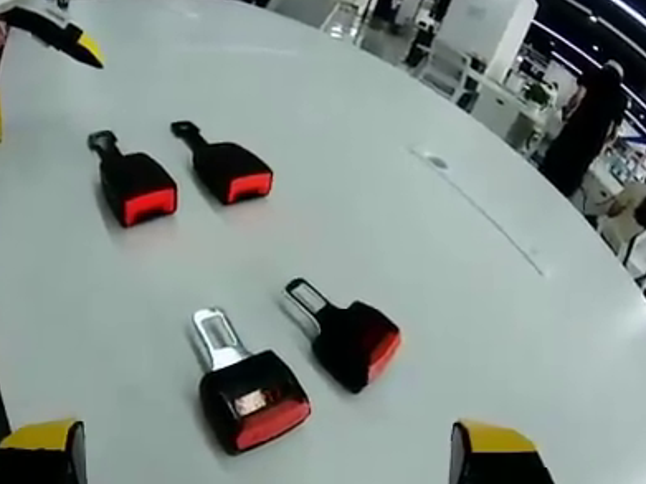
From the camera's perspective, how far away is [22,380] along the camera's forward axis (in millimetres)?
136

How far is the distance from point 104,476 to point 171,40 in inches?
32.58

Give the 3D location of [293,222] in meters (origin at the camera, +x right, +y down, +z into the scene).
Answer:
(-0.028, -0.019, 0.332)

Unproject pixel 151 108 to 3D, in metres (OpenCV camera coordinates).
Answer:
(-0.216, -0.184, 0.400)

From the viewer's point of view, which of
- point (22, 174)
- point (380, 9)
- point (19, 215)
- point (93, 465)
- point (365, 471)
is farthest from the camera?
point (380, 9)

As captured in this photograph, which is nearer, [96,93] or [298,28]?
[96,93]

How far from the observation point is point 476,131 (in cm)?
96.1

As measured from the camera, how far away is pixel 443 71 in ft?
10.115

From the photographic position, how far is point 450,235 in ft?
1.473

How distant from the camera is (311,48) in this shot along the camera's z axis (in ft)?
3.115

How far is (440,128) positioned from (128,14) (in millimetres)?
1009

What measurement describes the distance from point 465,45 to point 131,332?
15.465 ft

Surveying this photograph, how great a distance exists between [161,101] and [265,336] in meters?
0.369

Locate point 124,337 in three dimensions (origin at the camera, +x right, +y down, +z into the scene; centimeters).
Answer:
(-12.3, 5.9, 18.8)

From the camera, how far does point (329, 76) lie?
765mm

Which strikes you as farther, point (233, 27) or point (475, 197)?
point (233, 27)

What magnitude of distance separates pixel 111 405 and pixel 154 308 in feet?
0.245

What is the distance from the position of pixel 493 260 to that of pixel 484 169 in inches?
13.54

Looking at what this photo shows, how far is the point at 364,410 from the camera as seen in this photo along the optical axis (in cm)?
21.9

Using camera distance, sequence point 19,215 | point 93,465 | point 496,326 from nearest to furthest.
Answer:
point 93,465, point 19,215, point 496,326

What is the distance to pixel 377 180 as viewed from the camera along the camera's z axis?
0.465 metres

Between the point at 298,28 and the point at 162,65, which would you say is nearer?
the point at 162,65

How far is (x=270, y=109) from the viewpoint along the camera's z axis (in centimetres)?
50.0
